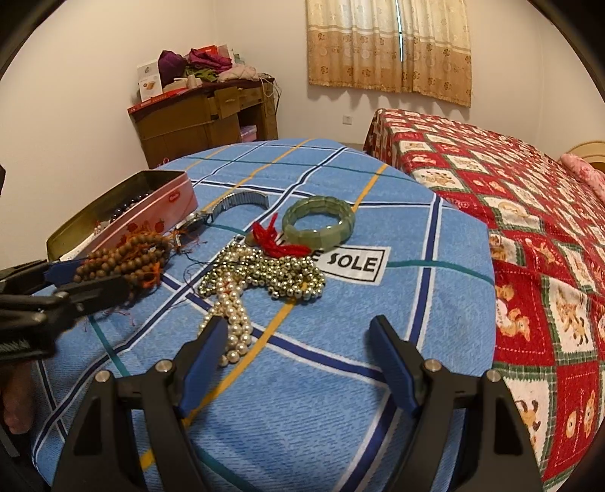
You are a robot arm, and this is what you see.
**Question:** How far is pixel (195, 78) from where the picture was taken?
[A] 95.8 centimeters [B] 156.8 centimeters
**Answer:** A

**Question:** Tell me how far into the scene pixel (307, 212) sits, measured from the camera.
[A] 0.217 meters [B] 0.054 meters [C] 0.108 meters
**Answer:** A

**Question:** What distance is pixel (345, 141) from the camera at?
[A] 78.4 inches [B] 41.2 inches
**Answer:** A

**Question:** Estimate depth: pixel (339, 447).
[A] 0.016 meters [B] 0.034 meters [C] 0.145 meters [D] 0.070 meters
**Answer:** D

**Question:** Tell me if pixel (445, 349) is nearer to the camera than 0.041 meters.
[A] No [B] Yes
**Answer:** A

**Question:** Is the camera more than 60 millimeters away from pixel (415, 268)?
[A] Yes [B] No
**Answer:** A

